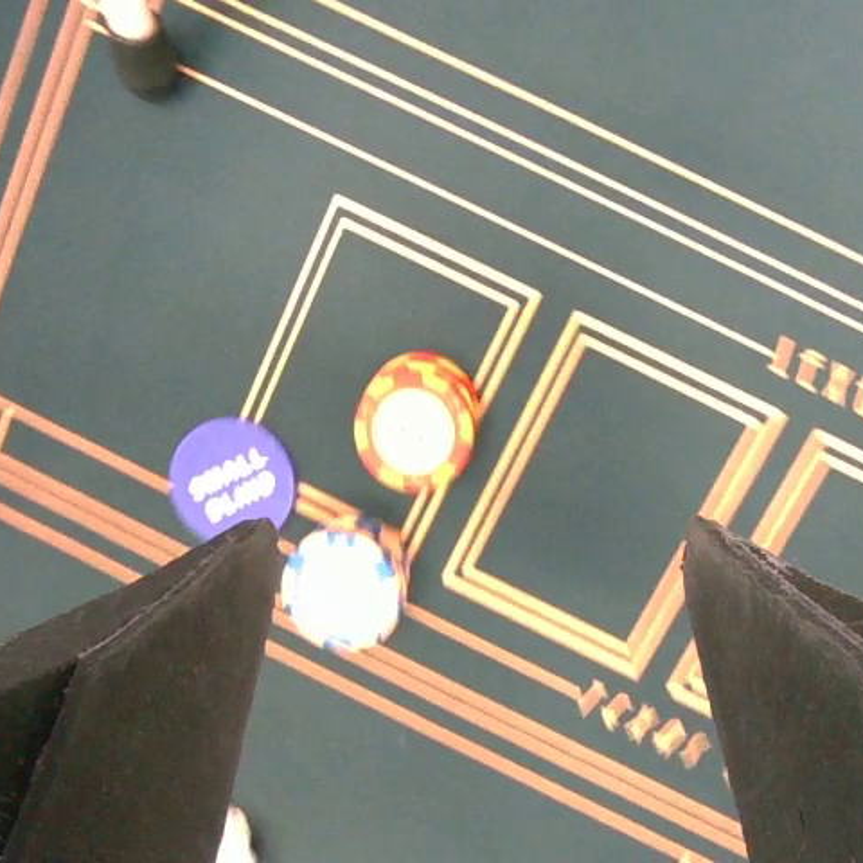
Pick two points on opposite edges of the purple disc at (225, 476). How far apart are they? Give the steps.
Physical size ≈ 4.6 cm
Edges: (172, 487), (292, 464)
Size in pixels = sqrt((292 - 172)^2 + (487 - 464)^2) = 122 px
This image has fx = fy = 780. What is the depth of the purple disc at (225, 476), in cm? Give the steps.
Distance = focal length * physical size / size in pixels = 780 * 4.6 / 122 = 29.4 cm
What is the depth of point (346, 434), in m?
0.281
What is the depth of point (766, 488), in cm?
26.9
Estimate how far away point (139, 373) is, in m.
0.285
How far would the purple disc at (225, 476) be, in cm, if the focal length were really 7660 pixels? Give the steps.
Distance = focal length * physical size / size in pixels = 7660 * 4.6 / 122 = 288.8 cm
